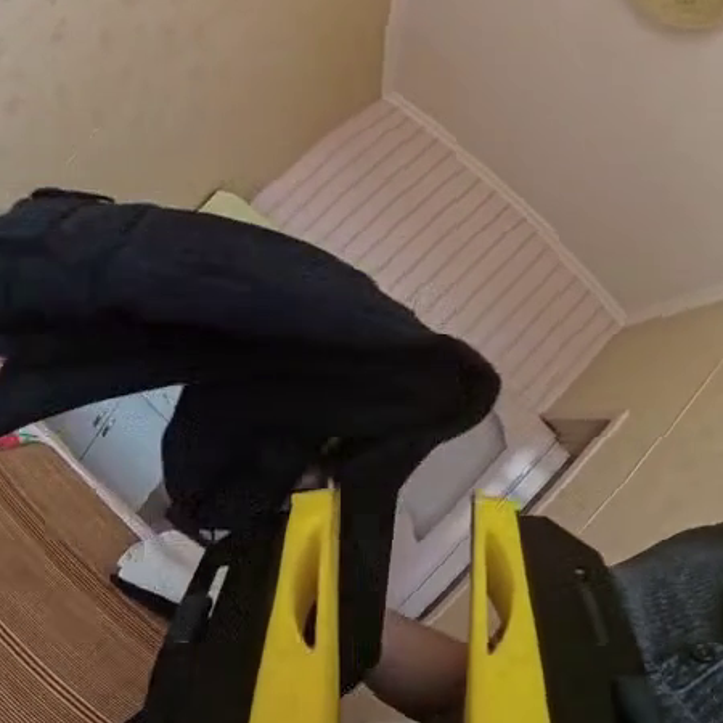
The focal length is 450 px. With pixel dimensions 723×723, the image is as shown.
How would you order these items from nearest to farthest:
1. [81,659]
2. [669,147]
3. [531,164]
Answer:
[81,659] → [669,147] → [531,164]

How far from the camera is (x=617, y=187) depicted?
1.97 m

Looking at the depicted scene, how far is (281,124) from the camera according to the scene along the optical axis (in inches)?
91.06

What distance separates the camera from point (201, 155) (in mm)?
2024

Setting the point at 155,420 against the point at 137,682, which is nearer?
the point at 137,682

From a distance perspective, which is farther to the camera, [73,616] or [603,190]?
[603,190]

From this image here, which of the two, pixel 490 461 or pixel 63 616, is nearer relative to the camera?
pixel 63 616

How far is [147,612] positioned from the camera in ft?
2.79

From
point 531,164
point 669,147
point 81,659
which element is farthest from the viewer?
point 531,164

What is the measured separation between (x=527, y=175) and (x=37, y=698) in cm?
285.8

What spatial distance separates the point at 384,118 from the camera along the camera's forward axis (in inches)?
106.51

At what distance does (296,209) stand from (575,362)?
1.79m

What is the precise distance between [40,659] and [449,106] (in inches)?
113.99

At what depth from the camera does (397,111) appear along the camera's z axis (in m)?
2.72

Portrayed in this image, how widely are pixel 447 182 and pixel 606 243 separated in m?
0.96

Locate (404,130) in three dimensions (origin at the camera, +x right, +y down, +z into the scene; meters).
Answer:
(0.221, -1.434, 2.692)

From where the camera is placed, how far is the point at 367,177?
8.570ft

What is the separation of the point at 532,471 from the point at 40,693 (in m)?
2.26

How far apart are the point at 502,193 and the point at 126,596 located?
2.71 meters

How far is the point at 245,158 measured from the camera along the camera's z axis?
90.54 inches

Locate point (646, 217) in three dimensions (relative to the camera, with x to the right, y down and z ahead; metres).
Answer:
(1.327, -0.787, 1.936)

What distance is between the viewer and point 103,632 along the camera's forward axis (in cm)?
70.4

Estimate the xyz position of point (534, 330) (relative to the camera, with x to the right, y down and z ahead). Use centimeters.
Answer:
(96.0, -21.0, 247.8)
